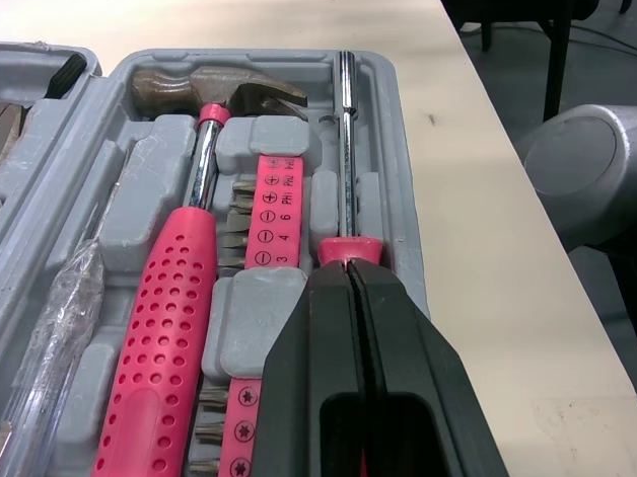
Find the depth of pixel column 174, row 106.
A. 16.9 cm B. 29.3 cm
A
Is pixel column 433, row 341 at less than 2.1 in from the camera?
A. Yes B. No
B
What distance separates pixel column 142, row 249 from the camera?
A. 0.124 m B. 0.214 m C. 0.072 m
A
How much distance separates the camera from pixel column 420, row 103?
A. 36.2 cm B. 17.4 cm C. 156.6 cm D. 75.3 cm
B
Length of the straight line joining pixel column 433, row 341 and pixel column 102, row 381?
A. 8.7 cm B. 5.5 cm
A
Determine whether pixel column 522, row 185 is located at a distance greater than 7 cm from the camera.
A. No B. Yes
B
